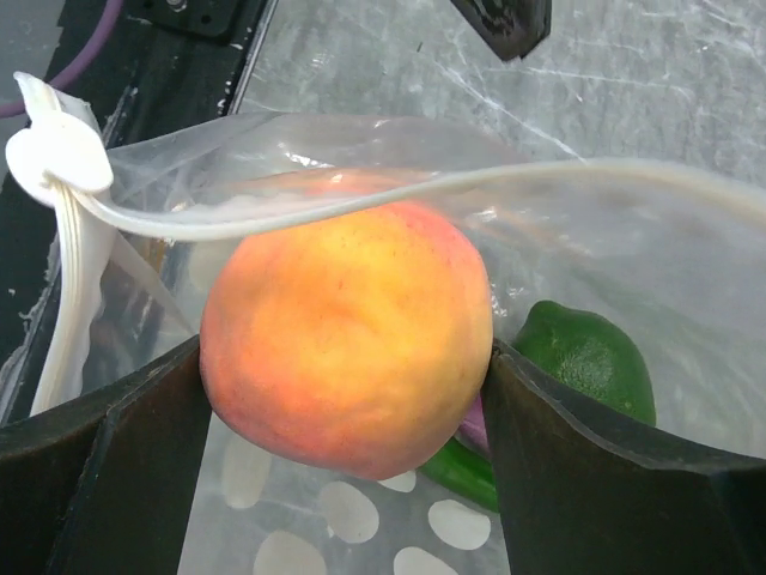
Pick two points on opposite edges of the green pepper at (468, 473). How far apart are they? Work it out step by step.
Physical span ≈ 2.2 cm
Endpoints: (456, 493), (480, 456)
Apparent span = √((480 - 456)² + (493 - 456)²) = 44 px
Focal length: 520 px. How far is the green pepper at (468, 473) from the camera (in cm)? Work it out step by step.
Depth = focal length × physical span / apparent span = 520 × 2.2 / 44 = 26.0 cm
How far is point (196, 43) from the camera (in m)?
0.333
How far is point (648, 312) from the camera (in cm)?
29.8
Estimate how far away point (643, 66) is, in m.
0.317
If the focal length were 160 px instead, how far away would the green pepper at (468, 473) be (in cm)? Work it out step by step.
Depth = focal length × physical span / apparent span = 160 × 2.2 / 44 = 8.0 cm
